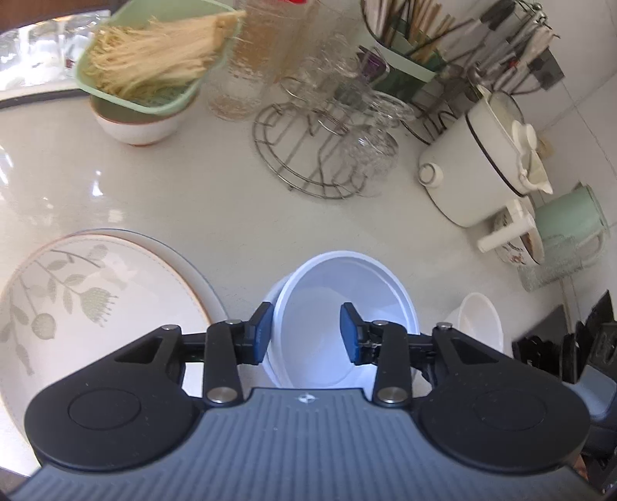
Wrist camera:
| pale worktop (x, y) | (192, 192) |
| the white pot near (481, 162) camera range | 35cm. |
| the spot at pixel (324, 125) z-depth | 40cm. |
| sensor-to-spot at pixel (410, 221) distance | 41cm. |
